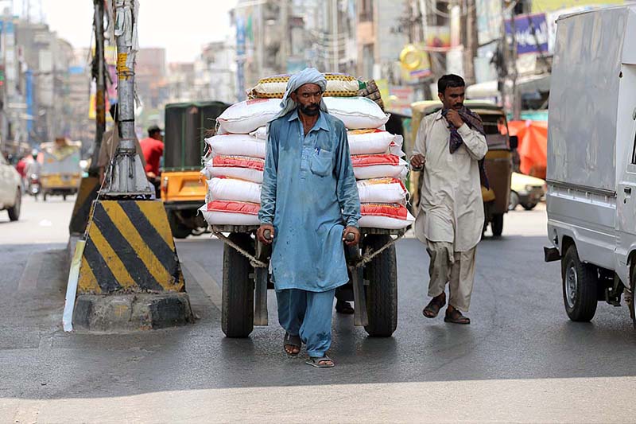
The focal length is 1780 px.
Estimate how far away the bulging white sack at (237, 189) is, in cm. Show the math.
Opposite edges: (207, 187), (260, 192)
Physical size ≈ 36.0 cm
Size in the image = √((260 − 207)² + (192 − 187)²) = 53 px
Distance = focal length × physical size / size in the image = 1780 × 36.0 / 53 = 1209.1 cm
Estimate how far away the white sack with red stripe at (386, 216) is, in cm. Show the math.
Opposite edges: (360, 217), (414, 219)
Physical size ≈ 36.2 cm
Size in the image = √((414 − 360)² + (219 − 217)²) = 54 px
Distance = focal length × physical size / size in the image = 1780 × 36.2 / 54 = 1193.3 cm
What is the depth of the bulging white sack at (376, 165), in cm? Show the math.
Opposite edges: (352, 166), (407, 165)
Physical size ≈ 37.3 cm
Size in the image = √((407 − 352)² + (166 − 165)²) = 55 px
Distance = focal length × physical size / size in the image = 1780 × 37.3 / 55 = 1207.2 cm
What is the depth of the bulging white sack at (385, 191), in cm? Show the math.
Opposite edges: (357, 190), (407, 191)
Physical size ≈ 33.5 cm
Size in the image = √((407 − 357)² + (191 − 190)²) = 50 px
Distance = focal length × physical size / size in the image = 1780 × 33.5 / 50 = 1192.6 cm
